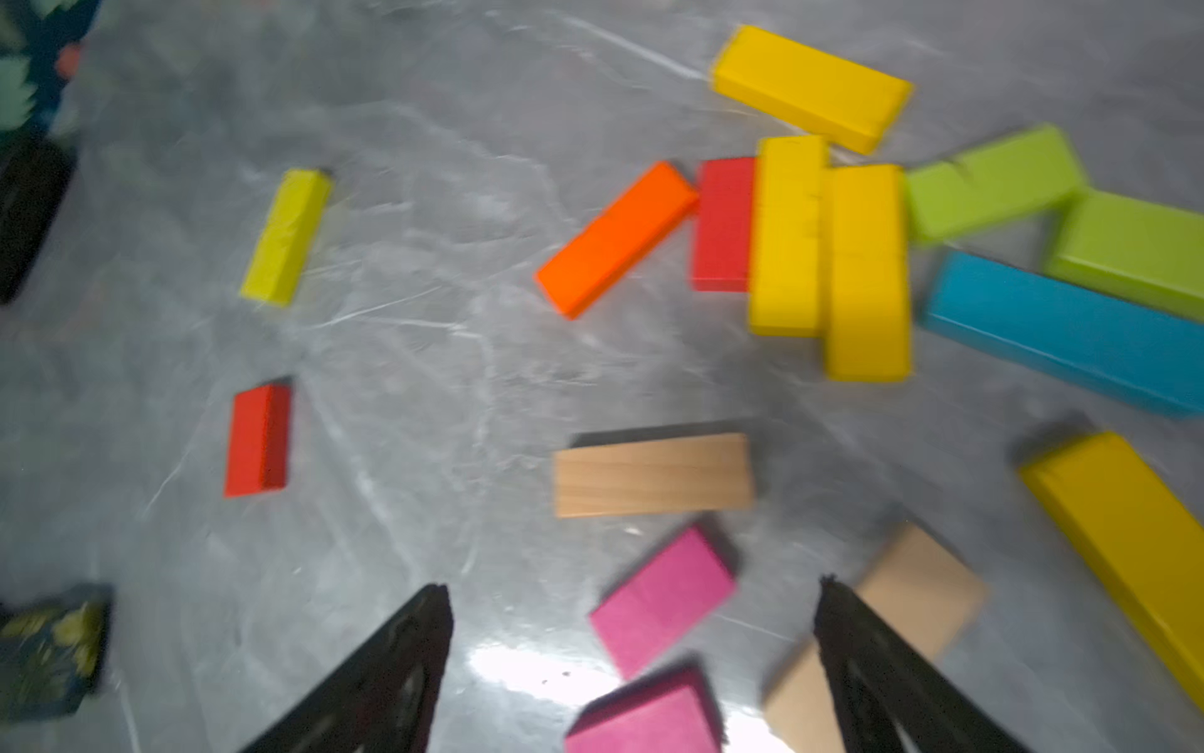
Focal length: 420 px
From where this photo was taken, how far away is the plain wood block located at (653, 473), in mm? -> 190 mm
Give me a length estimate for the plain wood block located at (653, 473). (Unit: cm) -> 9 cm
